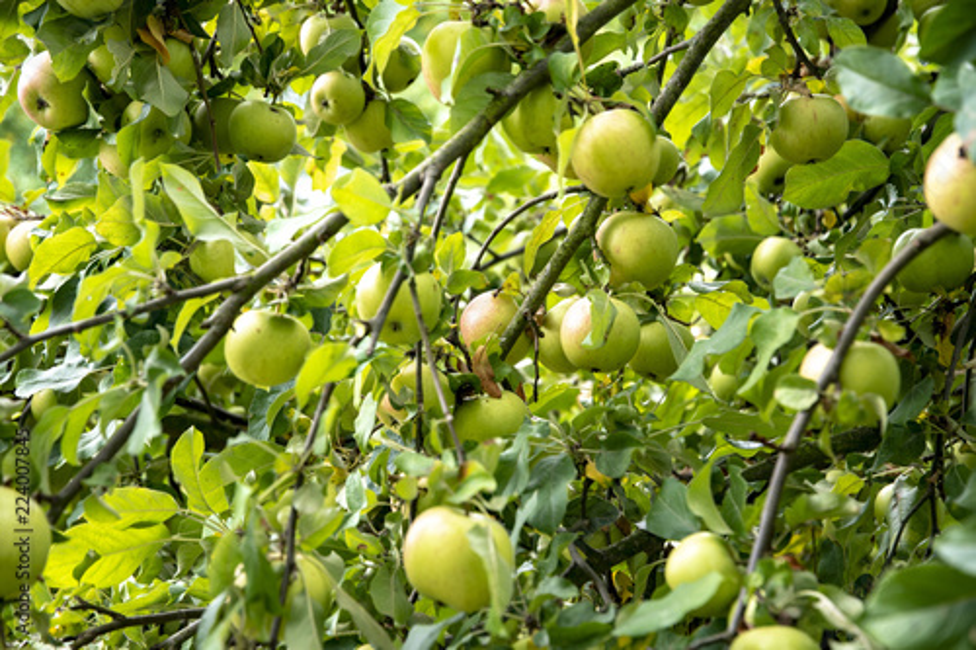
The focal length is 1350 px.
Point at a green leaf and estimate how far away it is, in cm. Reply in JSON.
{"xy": [836, 176], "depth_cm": 107.4}
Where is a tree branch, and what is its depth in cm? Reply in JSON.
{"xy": [824, 383], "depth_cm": 75.5}
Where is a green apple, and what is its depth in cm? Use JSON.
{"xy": [457, 559], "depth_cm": 76.2}
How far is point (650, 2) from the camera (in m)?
1.219
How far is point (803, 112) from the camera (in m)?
1.033
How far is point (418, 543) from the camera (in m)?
0.775
